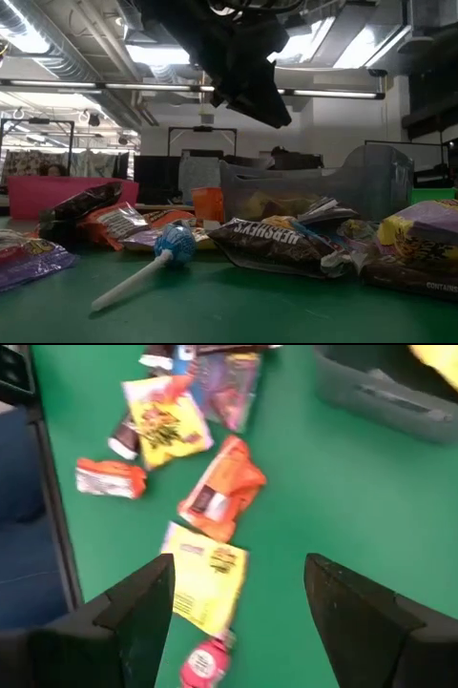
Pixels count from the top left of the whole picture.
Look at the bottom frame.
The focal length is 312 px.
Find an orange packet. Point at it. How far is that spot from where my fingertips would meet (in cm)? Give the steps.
Where the fingertips would meet: at (243, 567), depth ≈ 10.9 cm
Orange packet: at (219, 492), depth ≈ 25.3 cm
Ahead = object depth − fingertip depth = 25.3 − 10.9 = 14.4 cm
Right of the fingertips ≈ -0.6 cm
Down from the fingertips ≈ -3.7 cm
Distance = √(ahead² + right² + down²) = √(14.4² + (-0.6)² + (-3.7)²) = 14.9 cm
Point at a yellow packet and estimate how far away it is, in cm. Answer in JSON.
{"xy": [207, 574], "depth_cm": 26.4}
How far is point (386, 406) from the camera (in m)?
0.193
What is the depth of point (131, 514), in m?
0.294
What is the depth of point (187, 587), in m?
0.268
